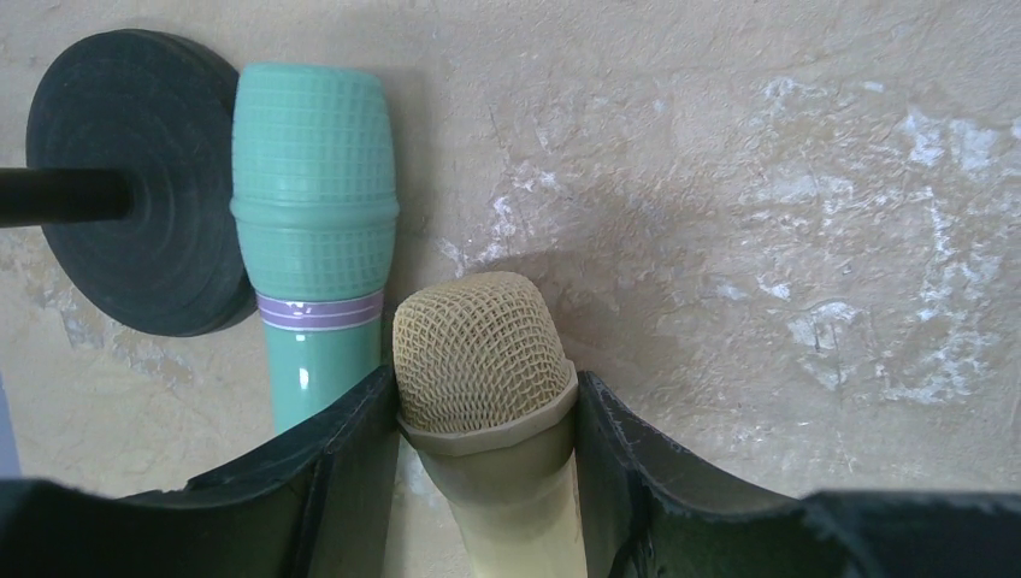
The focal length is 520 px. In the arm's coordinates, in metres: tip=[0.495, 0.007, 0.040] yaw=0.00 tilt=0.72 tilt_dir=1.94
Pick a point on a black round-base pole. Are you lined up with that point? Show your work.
Black round-base pole: pixel (47, 195)
Where the gripper would land if it went straight down: (491, 377)
Error right in the picture ~ -0.130 m
Error up in the picture ~ 0.050 m
Picture right, in the arm's axes = (cos(yaw), sin(yaw)) = (cos(0.00), sin(0.00)) = (1.000, 0.000)
Picture up, in the arm's axes = (-sin(yaw), cos(yaw)) = (0.000, 1.000)
Move = error right * picture right + error up * picture up = -0.130 * (1.000, 0.000) + 0.050 * (0.000, 1.000) = (-0.130, 0.050) m
New position = tip + move = (0.495, 0.007) + (-0.130, 0.050) = (0.365, 0.057) m
Distance to move = sqrt((-0.130)**2 + 0.050**2) = 0.139 m
Lined up (within 0.02 m)? 0.139 >= 0.02, so no
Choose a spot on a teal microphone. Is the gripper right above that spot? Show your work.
Teal microphone: pixel (313, 205)
Where the gripper would land if it went straight down: (491, 377)
Error right in the picture ~ -0.043 m
Error up in the picture ~ 0.048 m
Picture right, in the arm's axes = (cos(yaw), sin(yaw)) = (cos(0.00), sin(0.00)) = (1.000, 0.000)
Picture up, in the arm's axes = (-sin(yaw), cos(yaw)) = (0.000, 1.000)
Move = error right * picture right + error up * picture up = -0.043 * (1.000, 0.000) + 0.048 * (0.000, 1.000) = (-0.043, 0.048) m
New position = tip + move = (0.495, 0.007) + (-0.043, 0.048) = (0.452, 0.055) m
Distance to move = sqrt((-0.043)**2 + 0.048**2) = 0.064 m
Lined up (within 0.02 m)? 0.064 >= 0.02, so no
